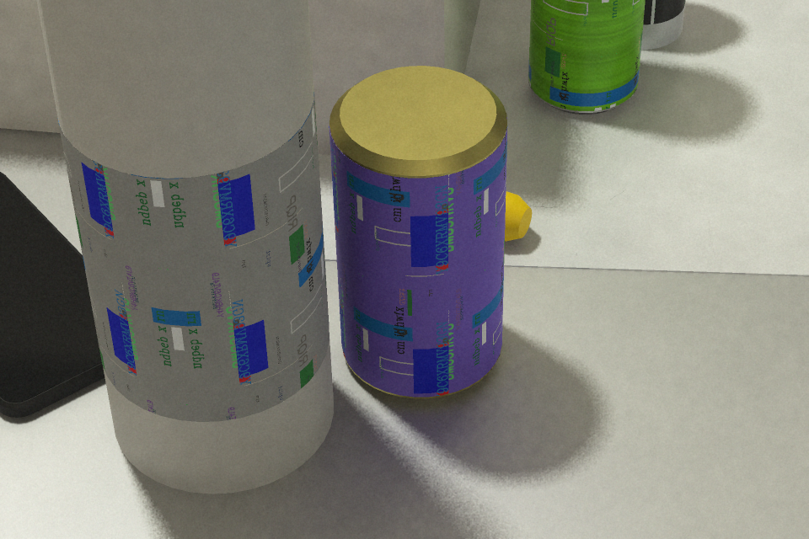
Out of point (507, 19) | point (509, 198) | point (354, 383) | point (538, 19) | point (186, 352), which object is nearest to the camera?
point (186, 352)

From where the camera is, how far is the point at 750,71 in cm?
89.3

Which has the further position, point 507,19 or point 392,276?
point 507,19

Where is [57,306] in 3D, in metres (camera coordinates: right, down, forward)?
(-0.146, 0.015, 0.764)

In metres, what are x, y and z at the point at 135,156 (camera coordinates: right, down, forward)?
(-0.087, -0.037, 0.588)

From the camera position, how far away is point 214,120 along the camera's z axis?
0.580 m

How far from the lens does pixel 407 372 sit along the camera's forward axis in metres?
0.717

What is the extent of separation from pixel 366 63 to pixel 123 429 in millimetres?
211

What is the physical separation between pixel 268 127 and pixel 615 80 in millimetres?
300

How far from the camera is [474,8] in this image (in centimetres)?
91.3

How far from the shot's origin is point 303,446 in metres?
0.701

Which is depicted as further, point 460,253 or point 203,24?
point 460,253

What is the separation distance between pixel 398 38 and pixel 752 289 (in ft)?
0.619

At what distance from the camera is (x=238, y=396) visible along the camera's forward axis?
2.173ft

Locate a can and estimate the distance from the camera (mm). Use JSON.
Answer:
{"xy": [420, 229], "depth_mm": 666}

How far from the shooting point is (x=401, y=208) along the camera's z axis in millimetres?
661

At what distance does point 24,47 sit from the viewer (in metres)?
0.834

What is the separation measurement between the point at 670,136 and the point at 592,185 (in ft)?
0.175
